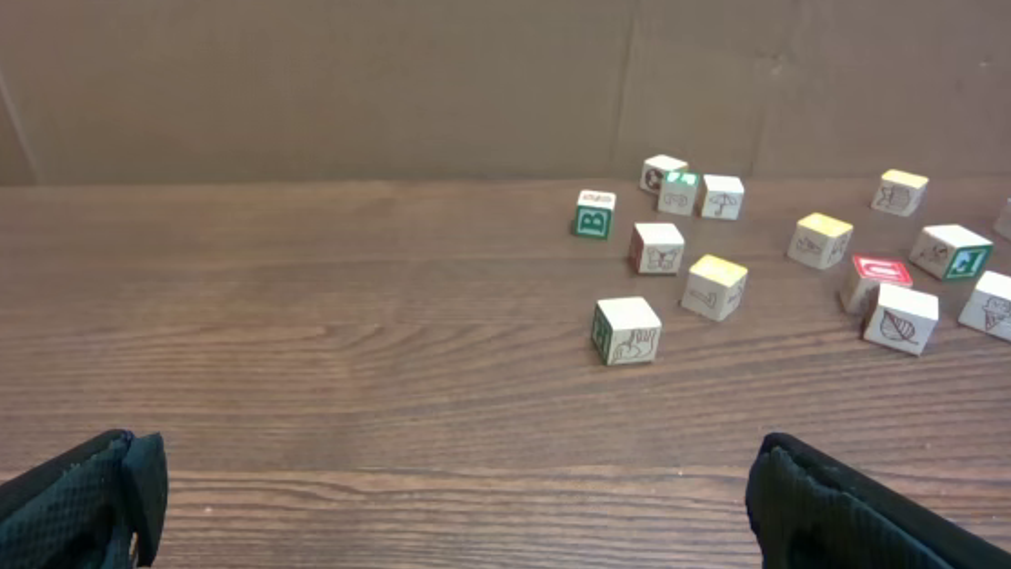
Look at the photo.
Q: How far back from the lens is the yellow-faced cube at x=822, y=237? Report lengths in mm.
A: 445 mm
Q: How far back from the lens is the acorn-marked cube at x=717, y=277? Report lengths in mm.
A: 393 mm
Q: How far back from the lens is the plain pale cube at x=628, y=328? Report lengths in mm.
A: 349 mm
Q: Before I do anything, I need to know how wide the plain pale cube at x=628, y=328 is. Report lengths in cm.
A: 4 cm
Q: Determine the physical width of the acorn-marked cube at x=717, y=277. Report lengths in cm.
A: 4 cm
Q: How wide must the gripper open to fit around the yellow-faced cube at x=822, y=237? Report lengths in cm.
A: 4 cm
